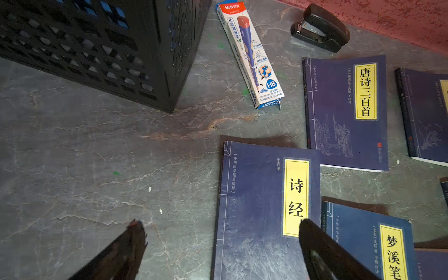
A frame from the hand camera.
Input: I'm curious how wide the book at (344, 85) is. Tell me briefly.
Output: In reality, the book at (344, 85) is 0.133 m wide.
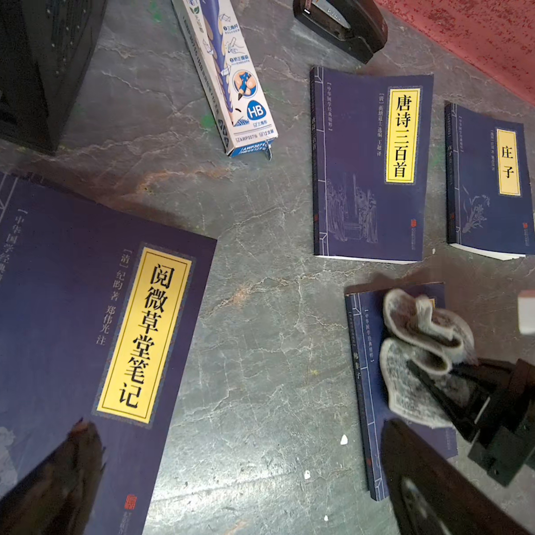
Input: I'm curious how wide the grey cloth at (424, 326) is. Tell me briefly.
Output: In reality, the grey cloth at (424, 326) is 0.056 m wide.
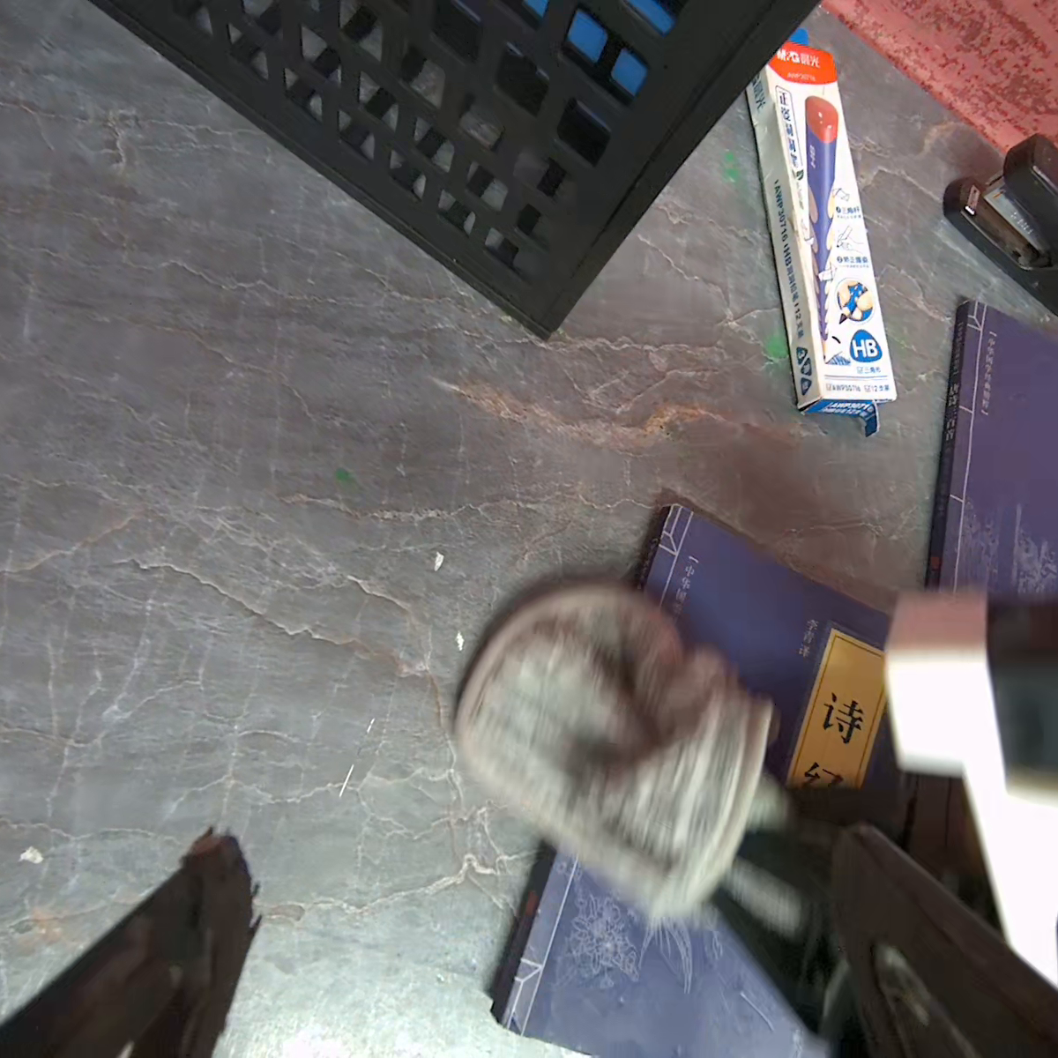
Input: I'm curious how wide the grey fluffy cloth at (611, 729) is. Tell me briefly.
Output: In reality, the grey fluffy cloth at (611, 729) is 0.100 m wide.
